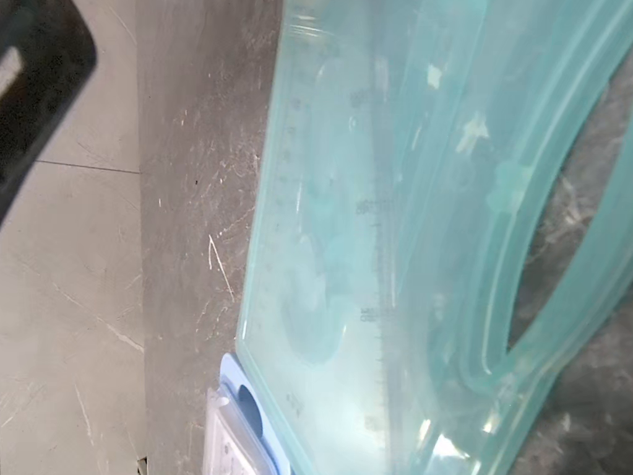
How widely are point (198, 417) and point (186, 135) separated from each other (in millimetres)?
234

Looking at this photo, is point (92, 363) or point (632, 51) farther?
point (92, 363)

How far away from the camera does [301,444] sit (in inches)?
7.28

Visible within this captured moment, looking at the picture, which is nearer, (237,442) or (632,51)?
(632,51)

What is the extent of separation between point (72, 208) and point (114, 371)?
0.236m

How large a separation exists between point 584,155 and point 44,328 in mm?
726

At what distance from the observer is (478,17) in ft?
0.357

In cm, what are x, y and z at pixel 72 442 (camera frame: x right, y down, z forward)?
(-36.7, 29.5, 66.1)

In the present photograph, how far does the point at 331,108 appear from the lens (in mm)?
171

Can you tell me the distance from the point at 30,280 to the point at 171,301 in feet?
0.994

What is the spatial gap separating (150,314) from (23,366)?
21.6 cm

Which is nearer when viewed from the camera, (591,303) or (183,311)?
(591,303)

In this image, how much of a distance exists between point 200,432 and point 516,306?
1.113 feet

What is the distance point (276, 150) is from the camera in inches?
8.66

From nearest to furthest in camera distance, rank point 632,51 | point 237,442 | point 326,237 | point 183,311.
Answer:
point 632,51 < point 326,237 < point 237,442 < point 183,311

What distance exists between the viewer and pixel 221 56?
0.313 m

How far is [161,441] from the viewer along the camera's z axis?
524 mm

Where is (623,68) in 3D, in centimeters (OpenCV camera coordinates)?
(6.3, -3.2, 8.1)

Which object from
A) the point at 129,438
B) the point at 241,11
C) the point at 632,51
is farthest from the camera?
the point at 129,438

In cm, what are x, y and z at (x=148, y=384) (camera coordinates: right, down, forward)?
(-23.0, 19.3, 59.8)

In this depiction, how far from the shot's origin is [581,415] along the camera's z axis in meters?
0.083

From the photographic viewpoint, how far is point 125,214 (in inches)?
27.07

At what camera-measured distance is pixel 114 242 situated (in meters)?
0.680
